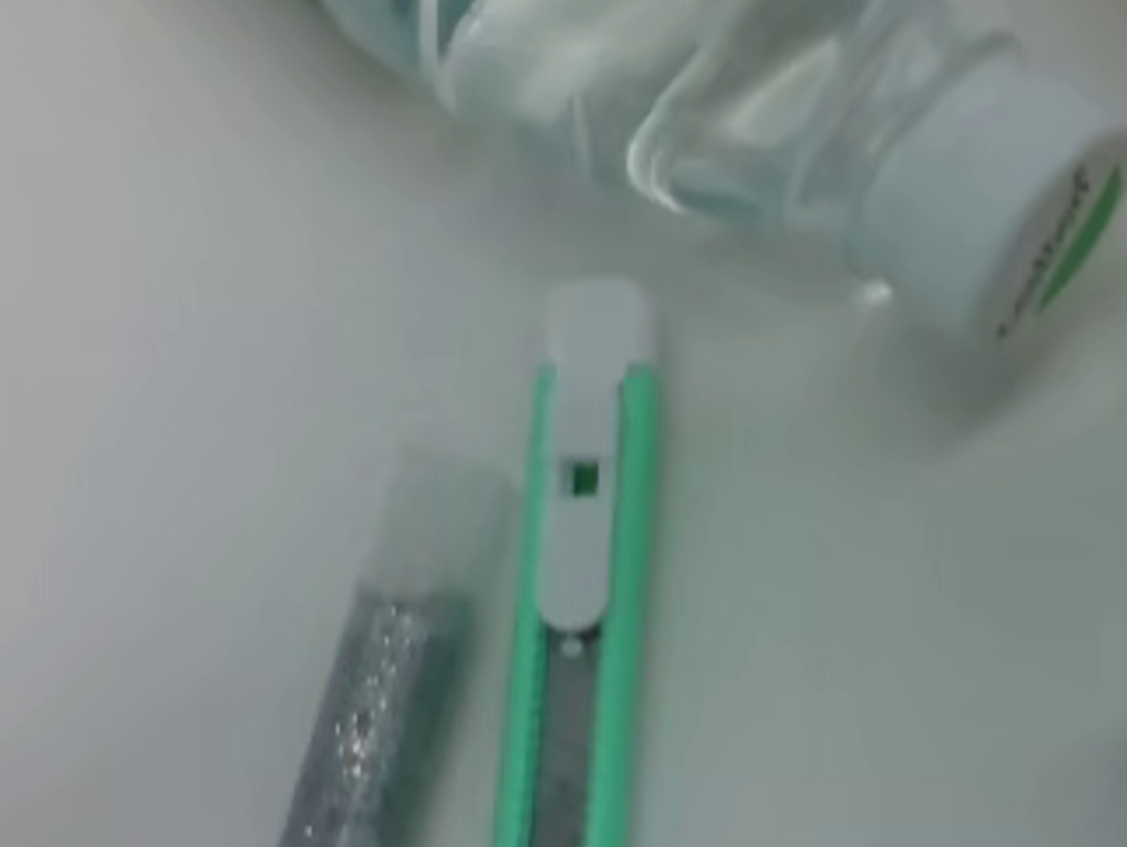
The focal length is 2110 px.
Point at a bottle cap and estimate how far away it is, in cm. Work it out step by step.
Position in the image: (988, 204)
Opposite edges: (917, 310), (1067, 86)
Apparent size = √((1067 - 917)² + (310 - 86)²) = 270 px
Real size ≈ 3.0 cm
Depth = focal length · real size / apparent size = 2110 · 3.0 / 270 = 23.4 cm
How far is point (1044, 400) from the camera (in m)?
0.270
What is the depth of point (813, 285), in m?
0.279
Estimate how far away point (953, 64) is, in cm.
24.0
